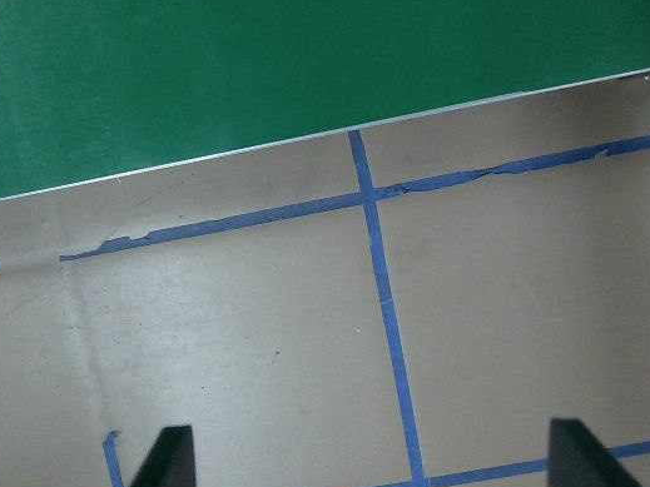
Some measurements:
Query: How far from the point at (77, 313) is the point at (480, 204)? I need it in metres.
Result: 0.334 metres
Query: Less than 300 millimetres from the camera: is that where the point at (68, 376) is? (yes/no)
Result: no
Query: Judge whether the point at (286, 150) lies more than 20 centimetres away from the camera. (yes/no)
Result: yes
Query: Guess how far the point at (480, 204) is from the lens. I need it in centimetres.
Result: 44.7 centimetres
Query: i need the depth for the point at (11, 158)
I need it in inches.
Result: 15.1 inches
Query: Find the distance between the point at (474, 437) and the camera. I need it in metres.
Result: 0.474 metres
